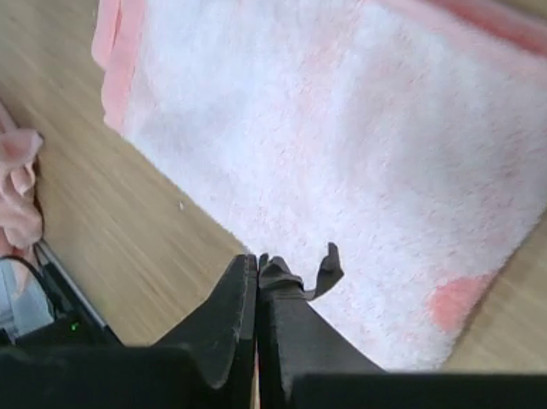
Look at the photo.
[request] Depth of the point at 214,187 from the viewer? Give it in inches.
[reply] About 10.1 inches from the camera.
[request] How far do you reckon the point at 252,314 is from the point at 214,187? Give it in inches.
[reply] roughly 6.3 inches
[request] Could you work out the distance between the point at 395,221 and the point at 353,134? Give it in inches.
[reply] 1.3 inches or so.
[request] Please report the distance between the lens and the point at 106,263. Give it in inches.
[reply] 18.8 inches.
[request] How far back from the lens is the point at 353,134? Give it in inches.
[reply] Estimated at 7.5 inches.
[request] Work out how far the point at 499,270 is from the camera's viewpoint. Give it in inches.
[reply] About 7.3 inches.
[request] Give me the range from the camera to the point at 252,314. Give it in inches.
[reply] It's roughly 4.0 inches from the lens.
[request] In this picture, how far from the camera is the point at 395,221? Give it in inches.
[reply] The point at 395,221 sits about 7.5 inches away.
